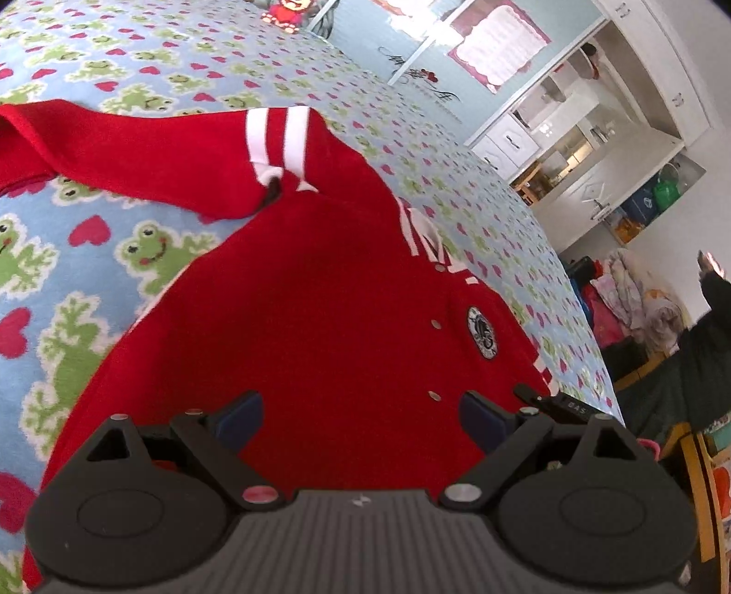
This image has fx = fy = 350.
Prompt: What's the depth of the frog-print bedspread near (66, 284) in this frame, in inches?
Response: 5.5 inches.

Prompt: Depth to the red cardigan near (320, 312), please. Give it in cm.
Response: The depth is 24.6 centimeters.

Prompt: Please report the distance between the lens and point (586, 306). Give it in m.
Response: Its depth is about 1.519 meters.

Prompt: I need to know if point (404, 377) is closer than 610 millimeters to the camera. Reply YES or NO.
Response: YES

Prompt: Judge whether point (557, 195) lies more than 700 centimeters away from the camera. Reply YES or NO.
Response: NO

